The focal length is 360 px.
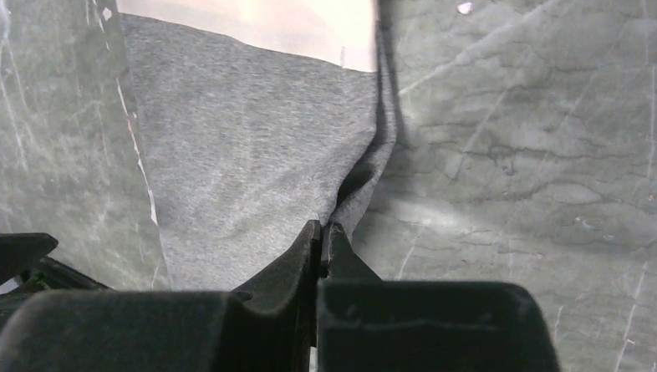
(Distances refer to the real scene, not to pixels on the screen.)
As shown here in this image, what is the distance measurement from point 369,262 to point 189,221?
0.126 m

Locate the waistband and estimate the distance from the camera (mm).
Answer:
[257,13], 159 mm

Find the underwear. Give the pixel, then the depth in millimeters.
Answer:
[248,152], 193 millimeters

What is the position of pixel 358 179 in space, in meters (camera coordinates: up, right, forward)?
(0.003, 0.014, 0.165)

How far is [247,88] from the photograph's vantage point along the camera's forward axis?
178 millimetres

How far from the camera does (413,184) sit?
157 millimetres

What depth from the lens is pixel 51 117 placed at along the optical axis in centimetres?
29.9

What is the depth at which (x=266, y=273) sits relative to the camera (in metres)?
0.092

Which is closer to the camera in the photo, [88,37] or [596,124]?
[596,124]

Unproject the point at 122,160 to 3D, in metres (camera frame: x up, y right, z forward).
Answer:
(0.018, -0.151, 0.270)

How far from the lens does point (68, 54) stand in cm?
25.0

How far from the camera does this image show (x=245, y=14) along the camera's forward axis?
0.533 ft

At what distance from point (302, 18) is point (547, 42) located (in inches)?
3.59

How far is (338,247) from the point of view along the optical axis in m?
0.111

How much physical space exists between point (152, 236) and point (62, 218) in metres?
0.152

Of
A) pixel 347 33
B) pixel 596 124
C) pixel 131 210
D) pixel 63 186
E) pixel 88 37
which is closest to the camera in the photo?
pixel 596 124

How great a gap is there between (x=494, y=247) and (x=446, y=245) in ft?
0.066

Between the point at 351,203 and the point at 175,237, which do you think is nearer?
the point at 351,203

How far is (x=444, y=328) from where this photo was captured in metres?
0.032
